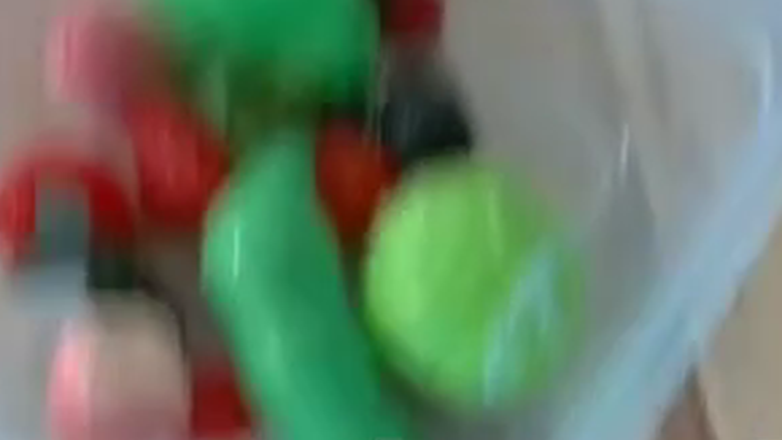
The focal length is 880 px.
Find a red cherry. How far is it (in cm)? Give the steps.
Pixel: (182, 157)
Endpoints: (171, 98), (195, 231)
Apparent span = √((195 − 171)² + (231 − 98)²) = 135 px
Actual span ≈ 3.1 cm
Distance = focal length × actual span ÷ apparent span = 880 × 3.1 ÷ 135 = 20.2 cm
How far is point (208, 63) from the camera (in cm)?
19.5
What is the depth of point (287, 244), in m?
0.18
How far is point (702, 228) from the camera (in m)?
0.23
